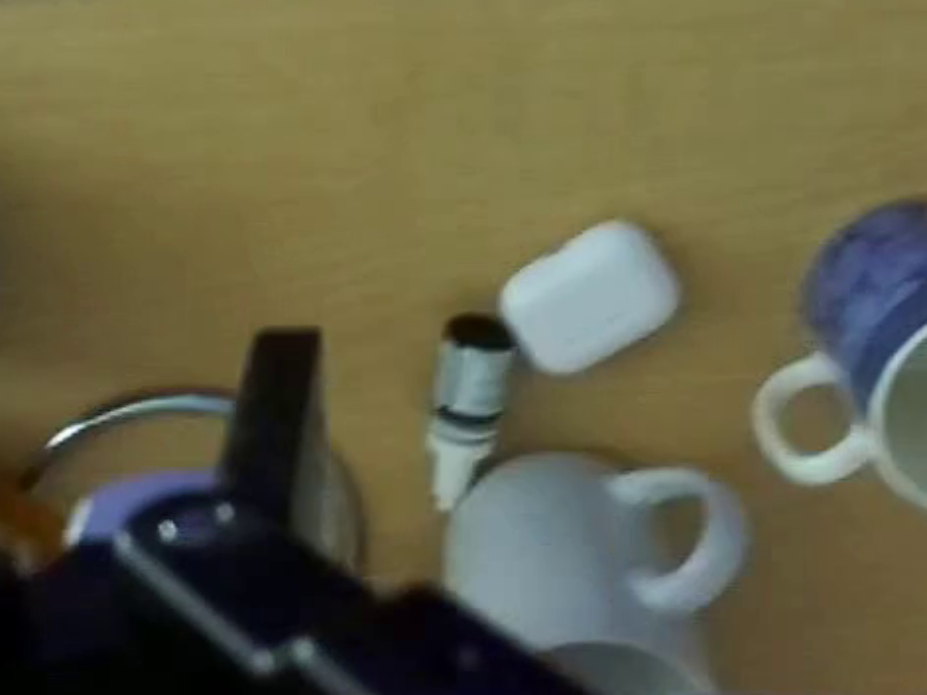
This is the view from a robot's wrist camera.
How long is the white case at <591, 296> in reality in m? Tell me briefly.
Roughly 0.06 m.
Distance of the white case at <591, 296> from the lens in m? Tell me briefly.
I'd say 0.52 m.
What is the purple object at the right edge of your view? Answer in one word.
Mug
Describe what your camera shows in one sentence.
A blurry view of a wooden surface with a few mugs, a small white rounded case and a short silver-and-white item with a black end, with a dark gripper reaching in from the lower left.
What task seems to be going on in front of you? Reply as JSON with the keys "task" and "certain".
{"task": "picking up or moving items on a wooden table", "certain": false}
Is the breadth of the white case at <591, 296> smaller than 0.026 m? Return a boolean.
false
